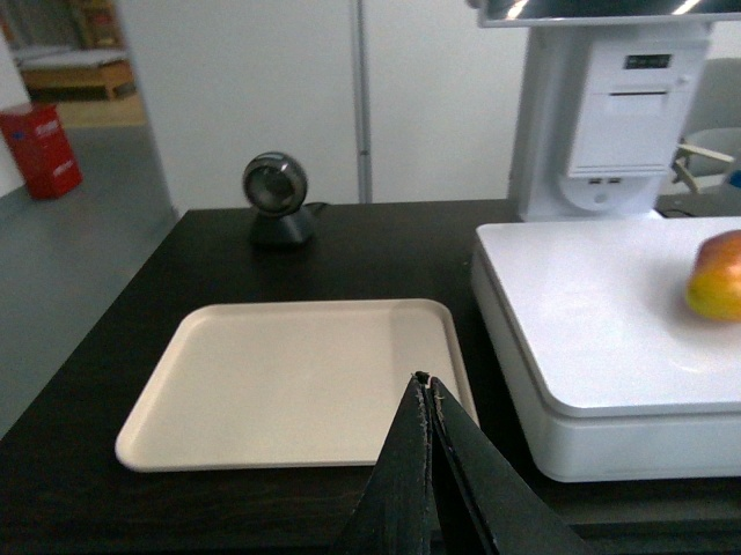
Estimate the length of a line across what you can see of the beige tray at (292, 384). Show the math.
Real size ≈ 30.6 cm
Edges: (145, 389), (466, 379)
Size in pixels = √((466 − 145)² + (389 − 379)²) = 321 px
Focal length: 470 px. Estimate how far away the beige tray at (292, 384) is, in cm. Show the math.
Distance from the camera = focal length × real size ÷ size in pixels = 470 × 30.6 ÷ 321 = 44.8 cm
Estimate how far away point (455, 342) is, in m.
0.482
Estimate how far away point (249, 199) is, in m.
0.668
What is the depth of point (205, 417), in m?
0.421
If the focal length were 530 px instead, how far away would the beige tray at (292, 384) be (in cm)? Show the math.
Distance from the camera = focal length × real size ÷ size in pixels = 530 × 30.6 ÷ 321 = 50.5 cm
